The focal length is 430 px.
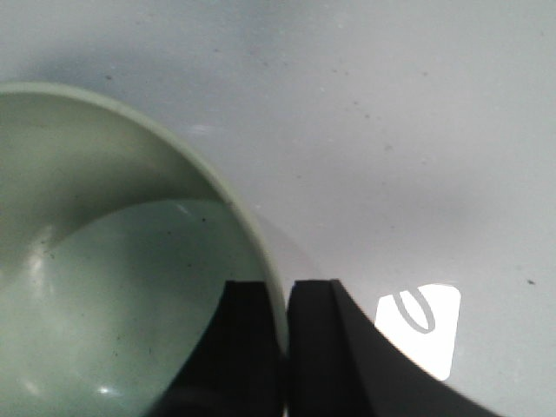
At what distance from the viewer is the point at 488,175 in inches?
6.39

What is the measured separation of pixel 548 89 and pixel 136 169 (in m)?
0.151

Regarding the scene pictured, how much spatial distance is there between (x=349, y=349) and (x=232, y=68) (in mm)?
124

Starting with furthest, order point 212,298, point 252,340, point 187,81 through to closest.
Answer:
1. point 187,81
2. point 212,298
3. point 252,340

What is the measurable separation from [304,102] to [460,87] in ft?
0.192

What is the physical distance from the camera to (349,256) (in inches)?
6.75

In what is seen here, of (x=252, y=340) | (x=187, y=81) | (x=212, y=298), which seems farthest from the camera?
(x=187, y=81)

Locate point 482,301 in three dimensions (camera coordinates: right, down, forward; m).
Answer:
(0.080, 0.040, 0.166)

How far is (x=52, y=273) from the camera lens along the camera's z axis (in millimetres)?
153

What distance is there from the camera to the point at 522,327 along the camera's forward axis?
165 mm

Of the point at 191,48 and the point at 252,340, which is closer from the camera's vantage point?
the point at 252,340

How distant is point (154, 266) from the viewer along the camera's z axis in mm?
155

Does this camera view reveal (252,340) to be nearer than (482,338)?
Yes

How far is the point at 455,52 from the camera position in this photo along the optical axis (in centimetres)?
16.0

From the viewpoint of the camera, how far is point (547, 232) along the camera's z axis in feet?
0.529

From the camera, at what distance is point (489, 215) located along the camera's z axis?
0.163 meters

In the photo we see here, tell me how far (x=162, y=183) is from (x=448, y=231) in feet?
0.358

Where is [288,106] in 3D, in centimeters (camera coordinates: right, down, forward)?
(0.5, -3.6, 16.9)

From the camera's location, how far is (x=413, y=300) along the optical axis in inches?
6.68

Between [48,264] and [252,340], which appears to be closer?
[252,340]

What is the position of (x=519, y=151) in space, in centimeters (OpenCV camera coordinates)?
(9.1, -1.7, 16.0)

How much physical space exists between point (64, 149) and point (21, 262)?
0.045 meters

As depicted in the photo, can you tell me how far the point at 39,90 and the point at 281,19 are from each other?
0.320 feet
